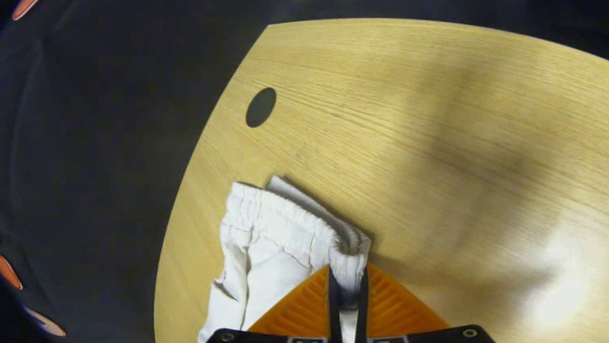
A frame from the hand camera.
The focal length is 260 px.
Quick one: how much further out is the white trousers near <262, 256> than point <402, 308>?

11.9 cm

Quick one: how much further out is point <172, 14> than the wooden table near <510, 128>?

16.3 cm

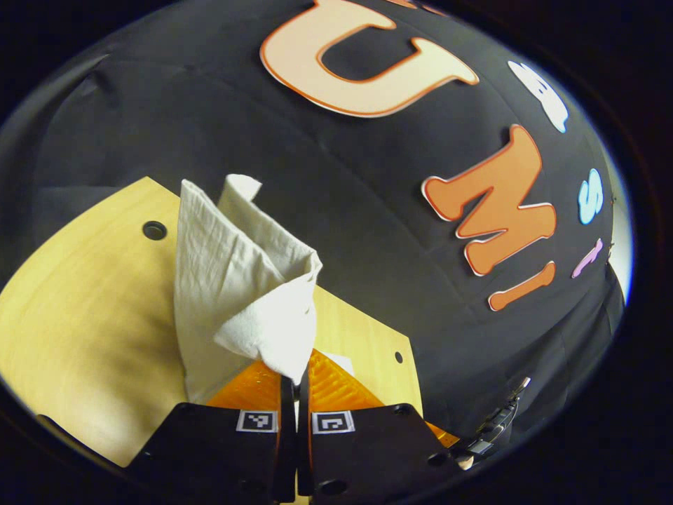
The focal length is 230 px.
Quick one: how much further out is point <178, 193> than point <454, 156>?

9.9 cm

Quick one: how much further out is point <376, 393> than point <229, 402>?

44.4 cm

